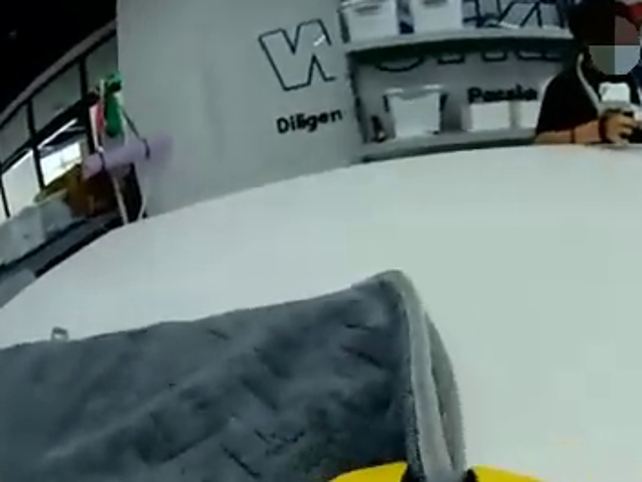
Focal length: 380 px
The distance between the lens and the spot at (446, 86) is 233 cm.
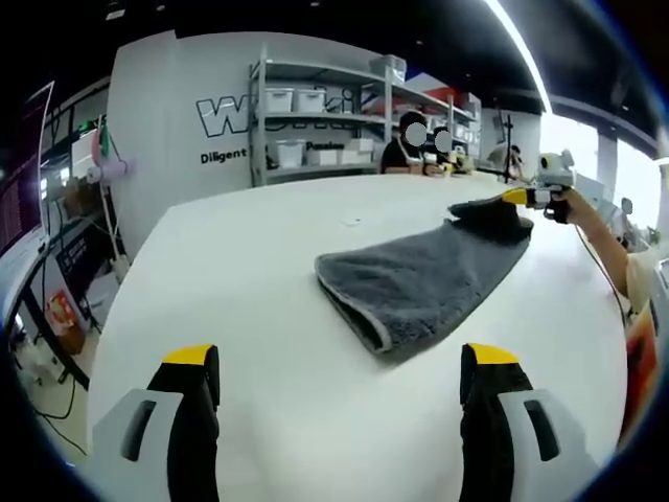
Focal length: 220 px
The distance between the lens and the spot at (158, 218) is 183 cm.
